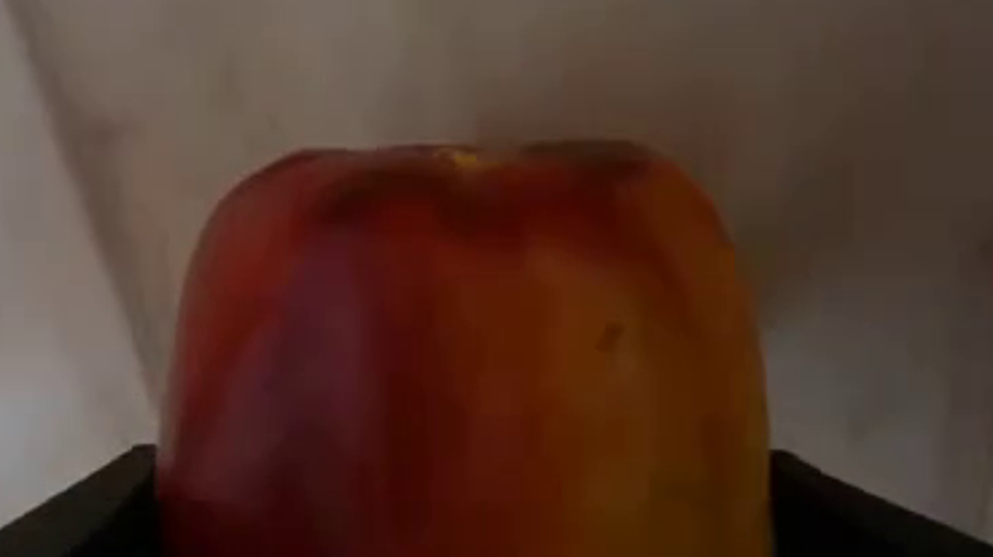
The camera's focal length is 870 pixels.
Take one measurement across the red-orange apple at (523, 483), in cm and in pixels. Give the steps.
Real size ≈ 6.2 cm
Edge pixels: (160, 483), (768, 483)
Size in the image = 768 − 160 = 608 px
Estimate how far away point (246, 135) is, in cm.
13.9
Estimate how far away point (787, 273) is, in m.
0.126
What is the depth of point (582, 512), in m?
0.077
